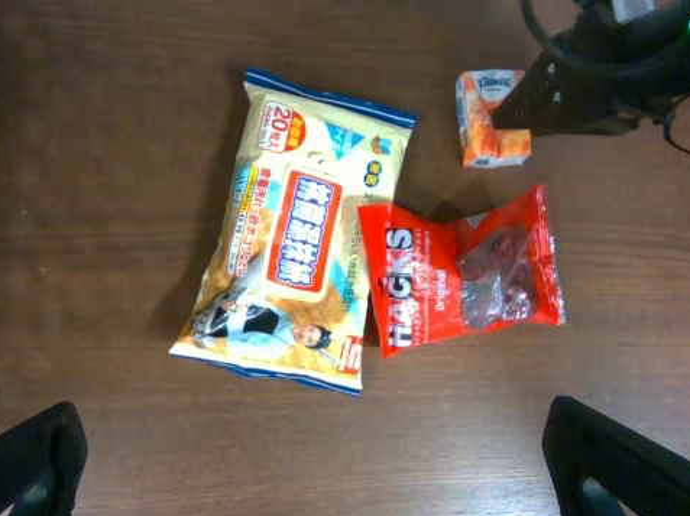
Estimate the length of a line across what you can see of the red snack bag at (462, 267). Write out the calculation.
Physical size ≈ 12.8 cm
Endpoints: (372, 282), (552, 254)
Size in pixels = √((552 - 372)² + (282 - 254)²) = 182 px
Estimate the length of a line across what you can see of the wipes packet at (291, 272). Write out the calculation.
Physical size ≈ 21.7 cm
Endpoints: (263, 376), (340, 98)
Size in pixels = √((340 - 263)² + (376 - 98)²) = 288 px
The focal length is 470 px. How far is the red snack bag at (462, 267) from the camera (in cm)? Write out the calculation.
Distance = focal length × physical size / size in pixels = 470 × 12.8 / 182 = 33.1 cm
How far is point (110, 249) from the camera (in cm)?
35.1
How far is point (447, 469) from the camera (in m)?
0.359
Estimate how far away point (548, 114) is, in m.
0.332
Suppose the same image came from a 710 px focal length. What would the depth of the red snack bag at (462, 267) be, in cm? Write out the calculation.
Distance = focal length × physical size / size in pixels = 710 × 12.8 / 182 = 49.9 cm
